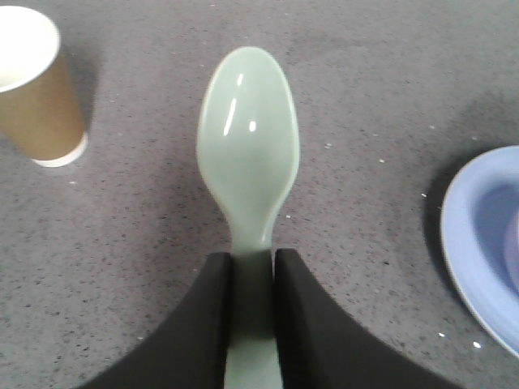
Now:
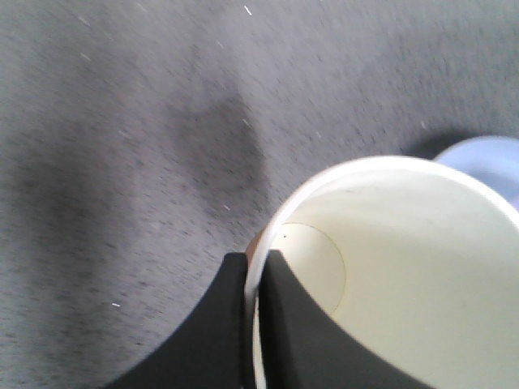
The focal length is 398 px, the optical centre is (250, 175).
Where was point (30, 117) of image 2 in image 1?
[160, 98]
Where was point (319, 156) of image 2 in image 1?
[373, 150]
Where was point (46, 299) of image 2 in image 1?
[147, 214]
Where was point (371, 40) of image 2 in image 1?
[429, 72]
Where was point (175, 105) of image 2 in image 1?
hidden
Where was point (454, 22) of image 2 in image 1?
[510, 64]
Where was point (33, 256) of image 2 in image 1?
[144, 184]
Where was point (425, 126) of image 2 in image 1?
[476, 139]
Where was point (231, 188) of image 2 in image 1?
hidden
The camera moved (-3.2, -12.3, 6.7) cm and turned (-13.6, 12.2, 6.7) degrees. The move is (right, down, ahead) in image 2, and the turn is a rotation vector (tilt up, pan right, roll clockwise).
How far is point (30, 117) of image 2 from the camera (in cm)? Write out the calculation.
Match in image 1: (160, 98)
Lens distortion: small
With the camera's turn undone = (160, 98) rotated by (13.6, -12.2, -6.7) degrees = (37, 1)
Shift in y = 1 − 117 = -116 px
Pixels from centre = 1 − 175 = -174 px
Depth = (focal length × move down − pixels from centre × move ahead) / shift = (398 × (-12.3) − (-174) × 6.7) / (-116) = (-4895.4 − (-1165.8)) / (-116) = -3729.6 / (-116) = 32.2 cm
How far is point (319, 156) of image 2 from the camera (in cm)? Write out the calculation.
Match in image 1: (373, 150)
Lens distortion: small
With the camera's turn undone = (373, 150) rotated by (13.6, -12.2, -6.7) degrees = (279, 45)
Shift in y = 45 − 156 = -111 px
Pixels from centre = 45 − 175 = -130 px
Depth = (focal length × move down − pixels from centre × move ahead) / shift = (398 × (-12.3) − (-130) × 6.7) / (-111) = (-4895.4 − (-871)) / (-111) = -4024.4 / (-111) = 36.3 cm
